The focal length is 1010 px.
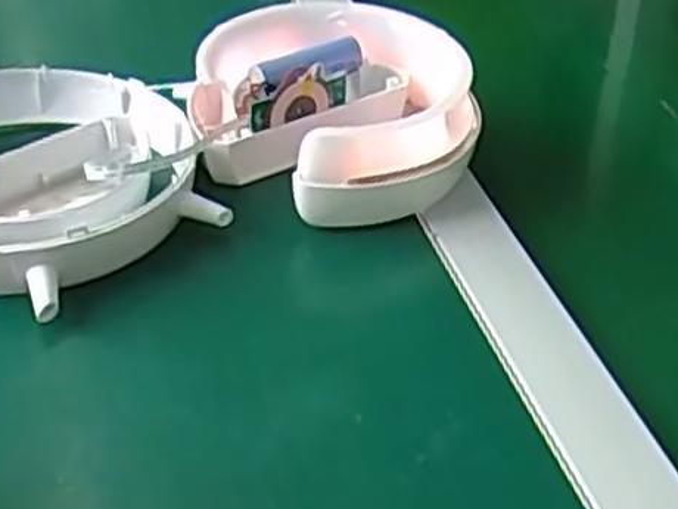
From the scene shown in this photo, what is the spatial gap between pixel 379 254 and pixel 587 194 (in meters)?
0.600

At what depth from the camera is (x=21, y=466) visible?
0.389m

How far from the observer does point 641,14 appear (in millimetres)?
926

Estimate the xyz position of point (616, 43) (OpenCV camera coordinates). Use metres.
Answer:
(0.275, -0.209, 0.969)

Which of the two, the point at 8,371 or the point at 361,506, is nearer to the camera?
the point at 361,506

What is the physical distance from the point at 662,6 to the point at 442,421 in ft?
2.148

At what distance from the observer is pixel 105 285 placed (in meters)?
0.462

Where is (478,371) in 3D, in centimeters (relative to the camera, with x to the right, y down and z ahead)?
(5.7, 4.8, 41.3)

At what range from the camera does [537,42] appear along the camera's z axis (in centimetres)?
145.8

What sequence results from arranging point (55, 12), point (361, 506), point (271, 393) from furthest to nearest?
point (55, 12)
point (271, 393)
point (361, 506)

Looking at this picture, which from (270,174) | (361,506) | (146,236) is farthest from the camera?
(270,174)

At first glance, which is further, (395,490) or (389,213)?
(389,213)

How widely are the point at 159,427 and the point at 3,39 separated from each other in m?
0.641

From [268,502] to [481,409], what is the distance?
0.090 meters

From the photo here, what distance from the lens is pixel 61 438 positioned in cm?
39.9

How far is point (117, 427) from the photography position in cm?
40.2

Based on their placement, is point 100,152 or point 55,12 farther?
point 55,12

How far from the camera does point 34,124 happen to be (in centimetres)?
54.6

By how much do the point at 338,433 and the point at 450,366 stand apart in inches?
2.24

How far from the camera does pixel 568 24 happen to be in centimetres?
142.4

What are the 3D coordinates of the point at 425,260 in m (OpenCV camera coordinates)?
(0.042, 0.003, 0.486)

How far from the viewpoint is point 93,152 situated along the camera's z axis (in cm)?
49.7

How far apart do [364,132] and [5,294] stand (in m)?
0.171
